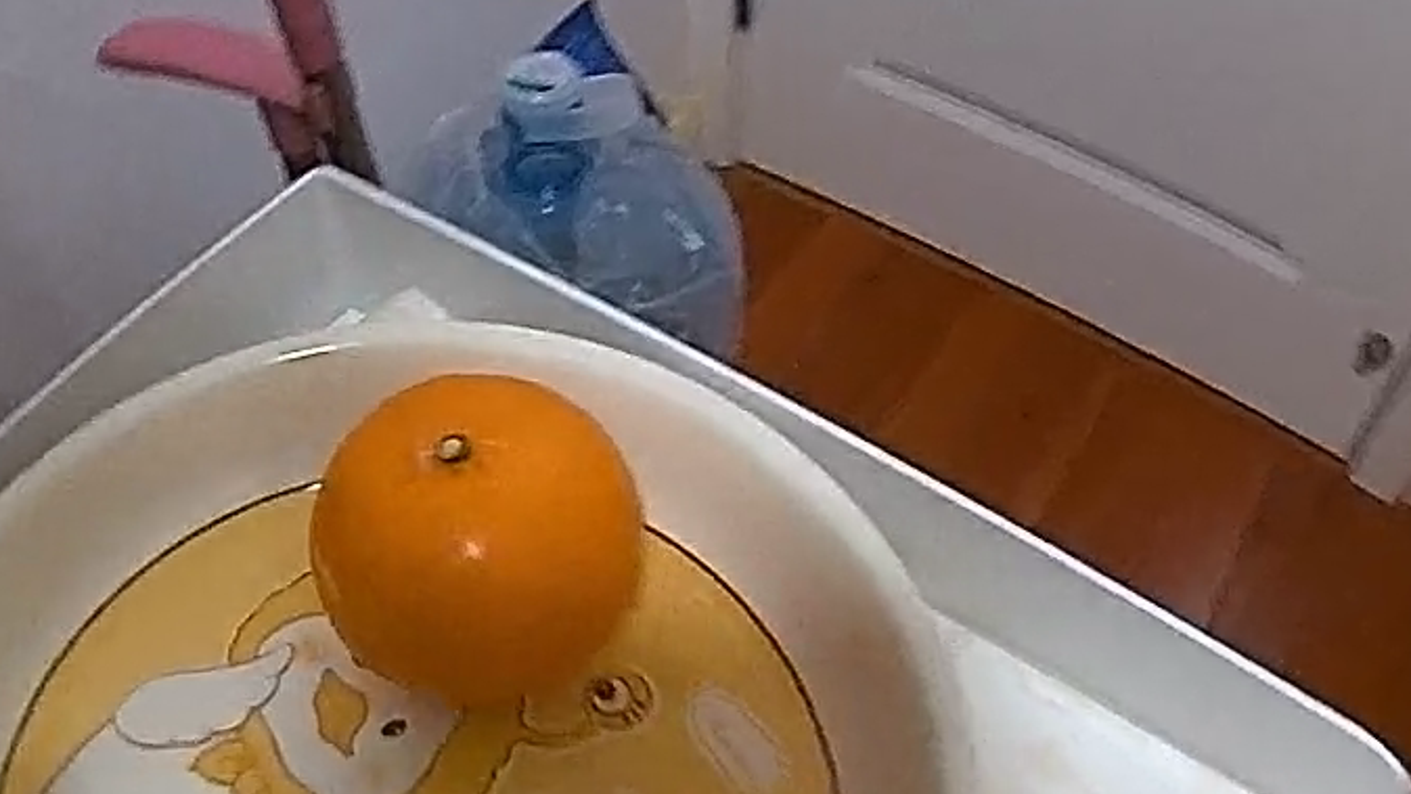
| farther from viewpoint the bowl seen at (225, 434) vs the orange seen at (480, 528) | bowl |
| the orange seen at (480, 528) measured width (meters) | 0.058 |
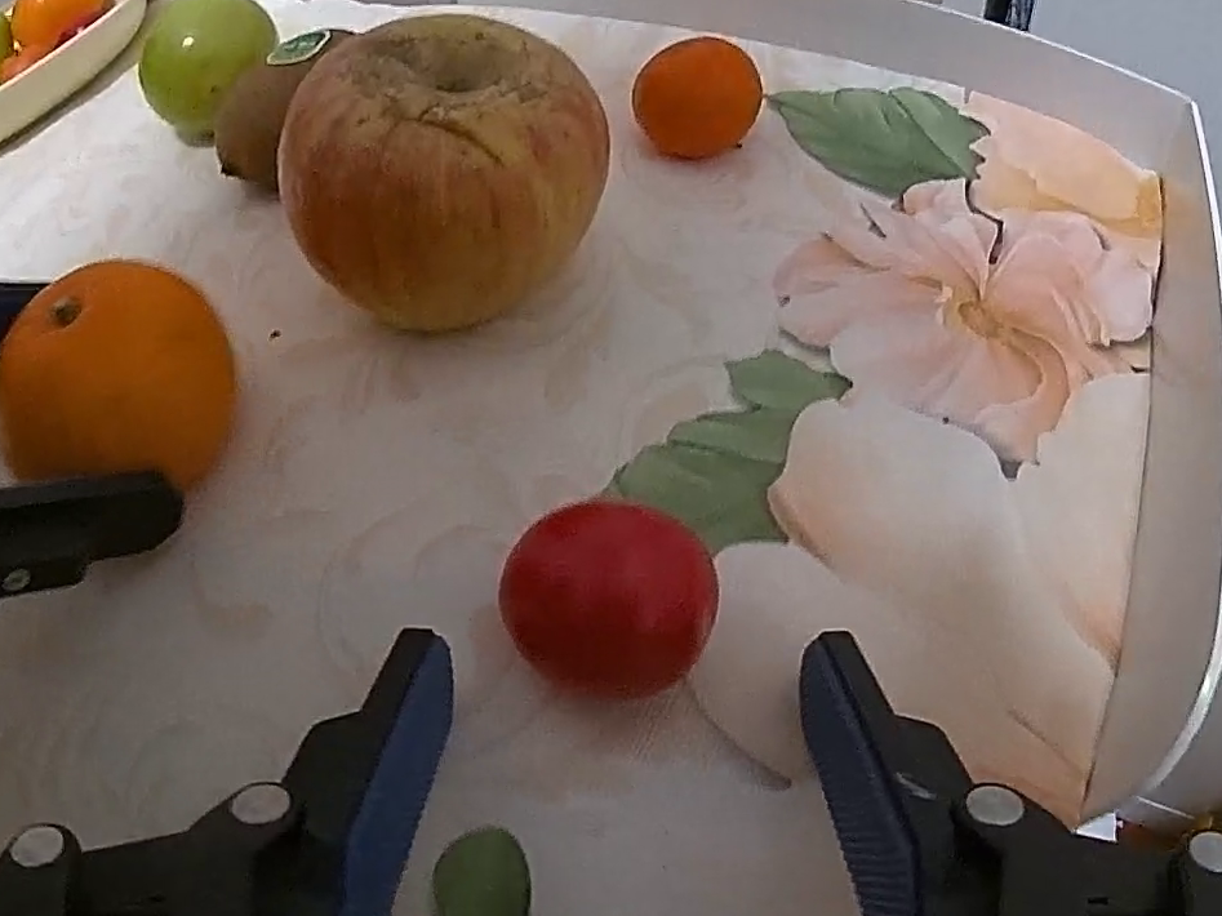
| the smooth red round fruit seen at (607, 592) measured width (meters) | 0.032 |
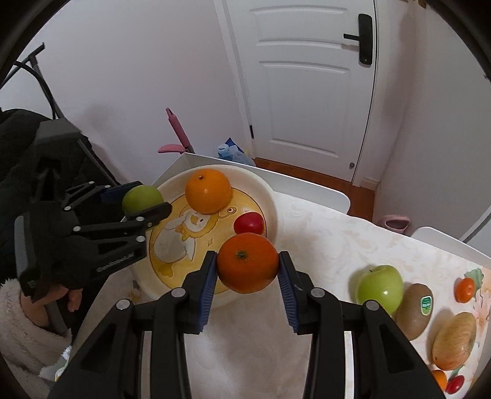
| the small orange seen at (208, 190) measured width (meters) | 0.060 |
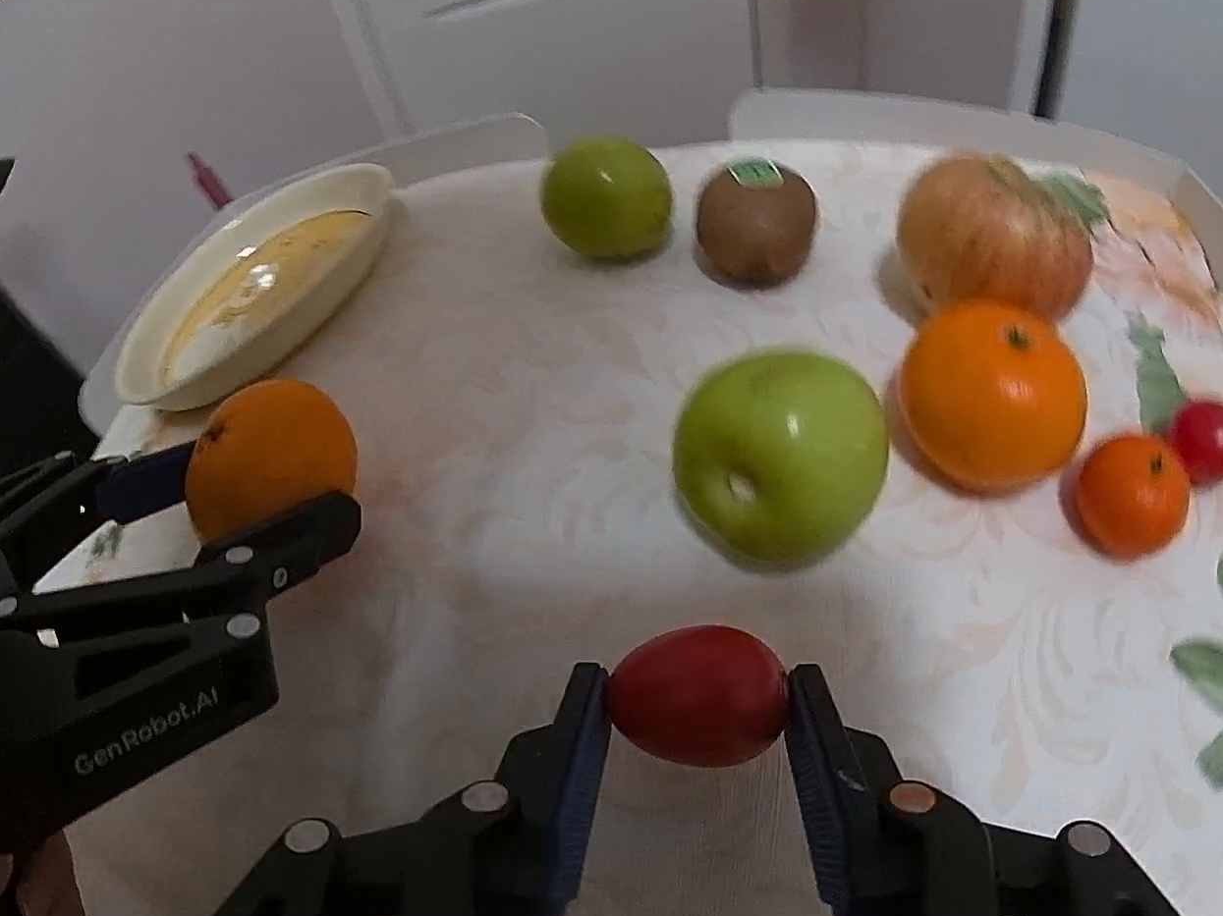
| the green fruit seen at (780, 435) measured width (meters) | 0.050 |
